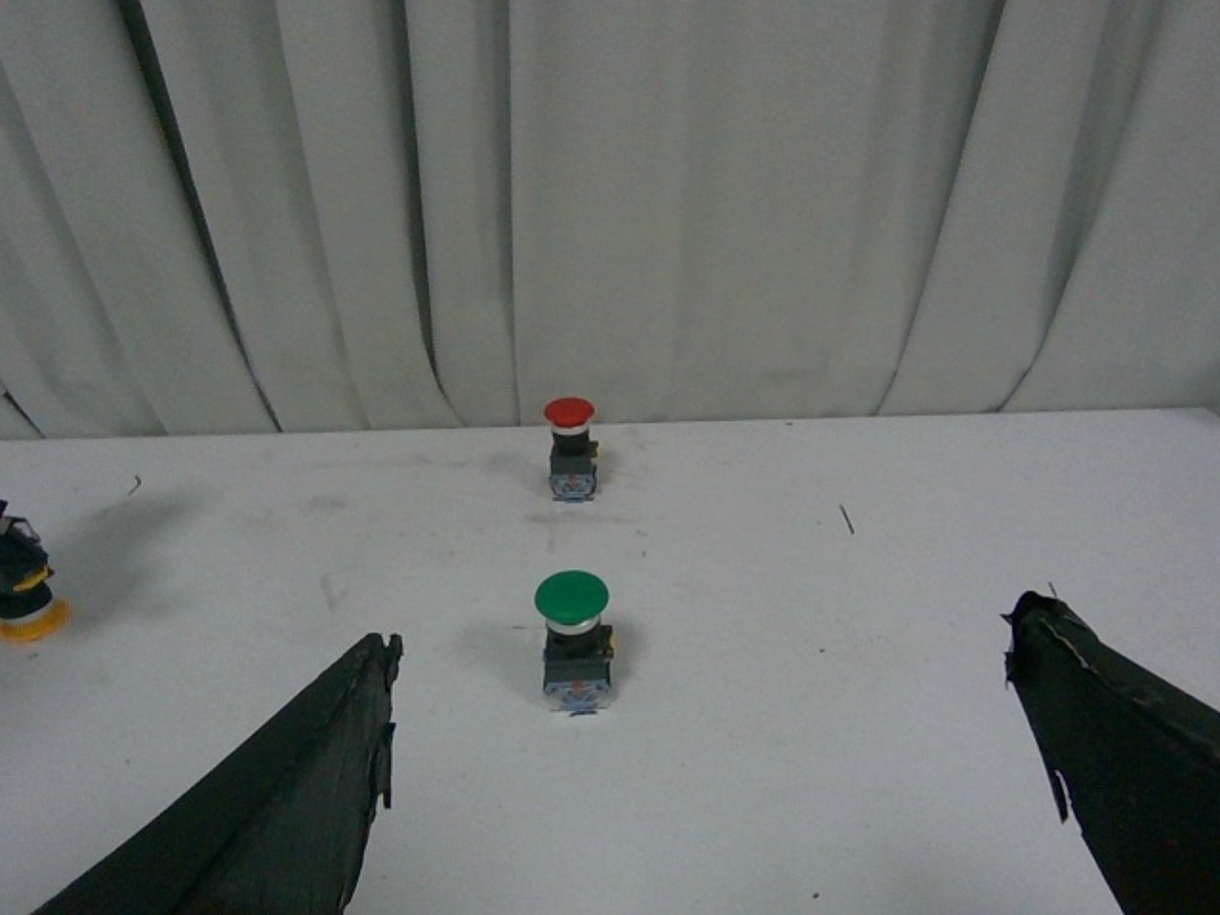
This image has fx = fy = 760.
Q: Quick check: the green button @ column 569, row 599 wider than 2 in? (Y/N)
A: N
